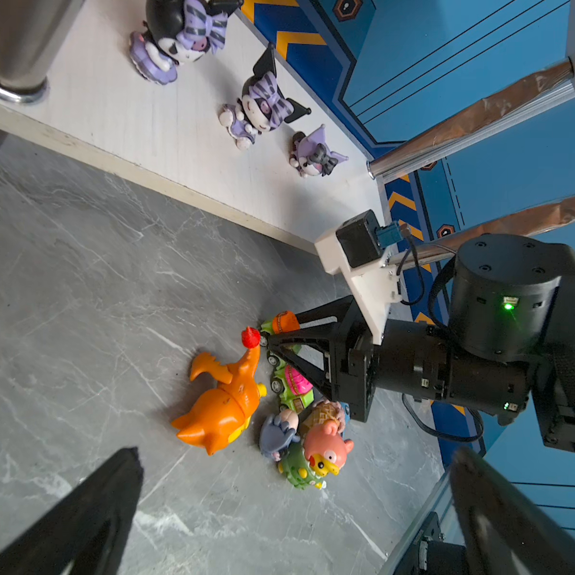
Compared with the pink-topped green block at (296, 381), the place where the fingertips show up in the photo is lower.
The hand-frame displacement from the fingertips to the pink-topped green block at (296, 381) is 3 millimeters right, 130 millimeters down and 174 millimeters forward.
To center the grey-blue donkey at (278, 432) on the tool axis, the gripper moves 13 millimeters left and 145 millimeters down.
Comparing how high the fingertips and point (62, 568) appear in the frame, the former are higher.
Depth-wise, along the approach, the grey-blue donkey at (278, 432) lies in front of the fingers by 132 millimeters.
